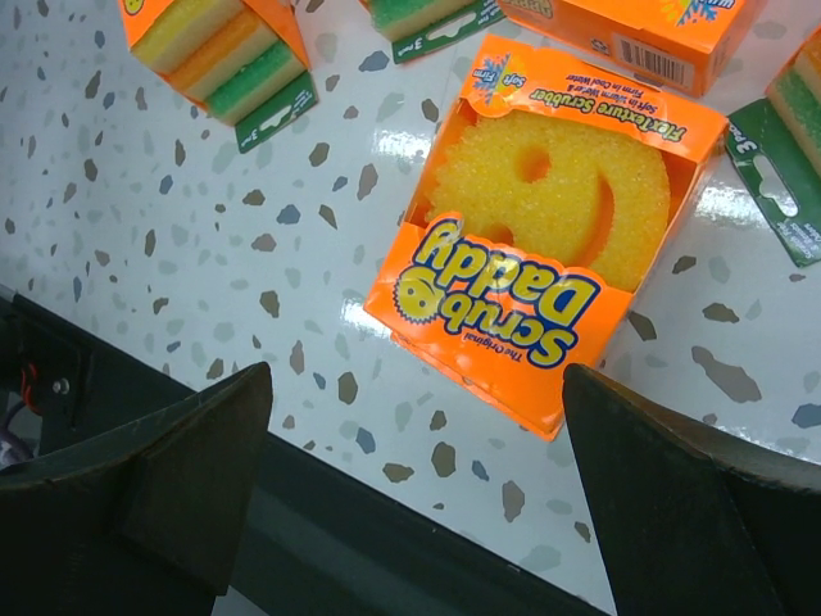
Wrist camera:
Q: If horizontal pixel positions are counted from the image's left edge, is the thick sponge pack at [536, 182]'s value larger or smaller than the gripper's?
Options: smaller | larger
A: larger
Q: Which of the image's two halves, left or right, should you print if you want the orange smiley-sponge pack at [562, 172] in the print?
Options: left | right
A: right
